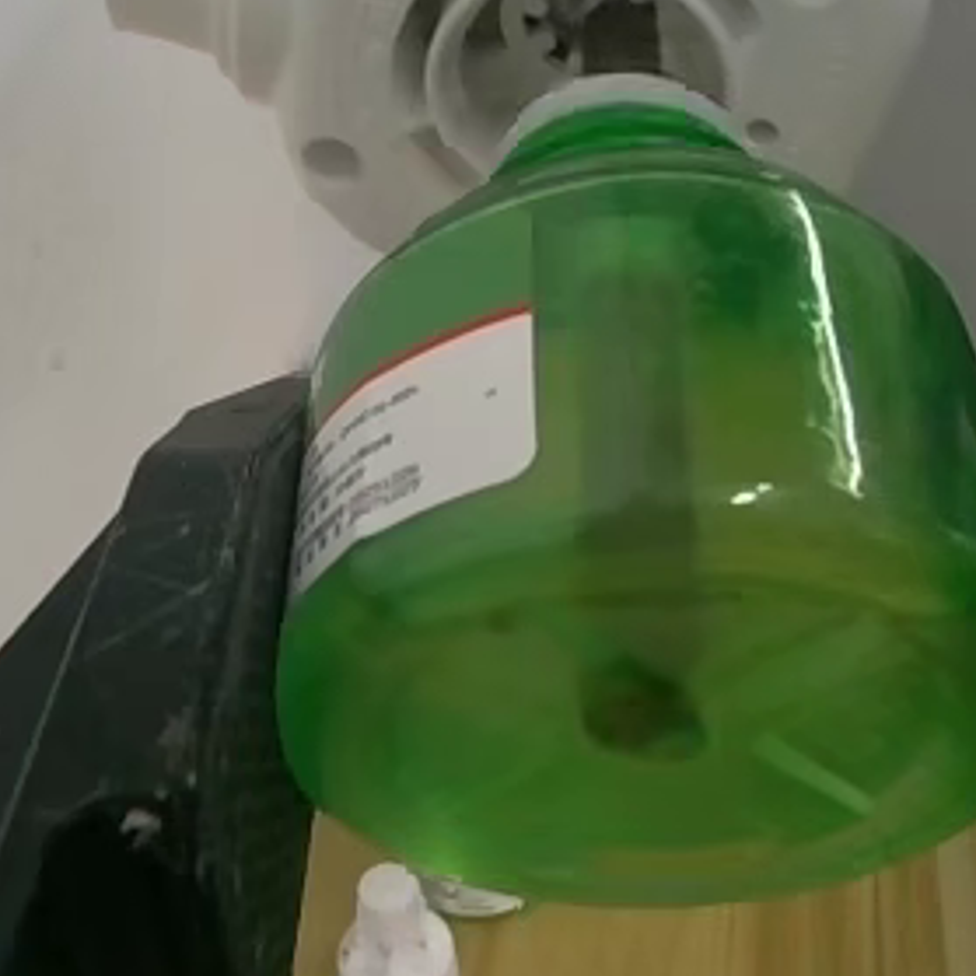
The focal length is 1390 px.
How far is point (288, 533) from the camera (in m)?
0.076
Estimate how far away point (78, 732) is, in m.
0.061
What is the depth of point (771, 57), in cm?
11.1
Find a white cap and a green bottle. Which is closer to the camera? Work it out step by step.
White cap: at (397, 953), depth ≈ 30.7 cm
Green bottle: at (669, 613), depth ≈ 6.4 cm
Depths: 6.4 < 30.7
Closer to the camera: green bottle
